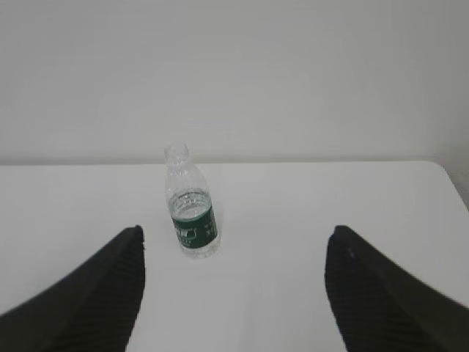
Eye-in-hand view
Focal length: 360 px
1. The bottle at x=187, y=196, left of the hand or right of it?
Should be left.
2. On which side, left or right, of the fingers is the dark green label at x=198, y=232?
Left, judging by the image.
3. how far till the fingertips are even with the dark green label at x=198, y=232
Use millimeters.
Estimated 310mm.
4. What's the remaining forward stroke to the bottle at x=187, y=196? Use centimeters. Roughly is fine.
31cm more.
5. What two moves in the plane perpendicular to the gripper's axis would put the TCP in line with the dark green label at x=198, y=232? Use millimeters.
It's 42mm to the left and 218mm down.
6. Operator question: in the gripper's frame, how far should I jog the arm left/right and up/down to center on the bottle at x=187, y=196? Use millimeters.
The gripper should go 53mm to the left and 160mm down.
